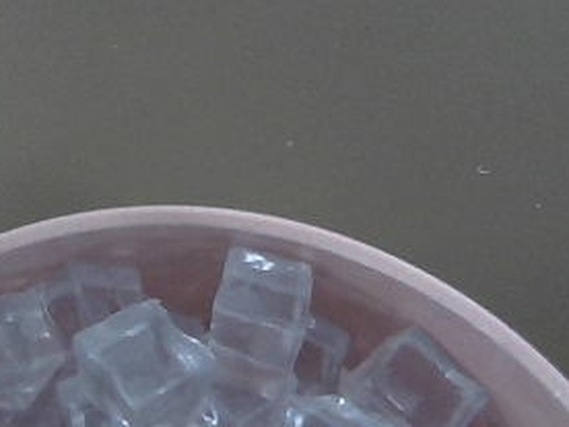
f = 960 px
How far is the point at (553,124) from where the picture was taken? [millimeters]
approx. 277 mm
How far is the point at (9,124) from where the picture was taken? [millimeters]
approx. 275 mm
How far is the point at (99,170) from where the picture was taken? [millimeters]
approx. 276 mm
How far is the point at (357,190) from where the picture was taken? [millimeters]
approx. 278 mm
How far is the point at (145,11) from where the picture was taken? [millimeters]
approx. 274 mm
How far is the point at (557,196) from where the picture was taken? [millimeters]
approx. 279 mm
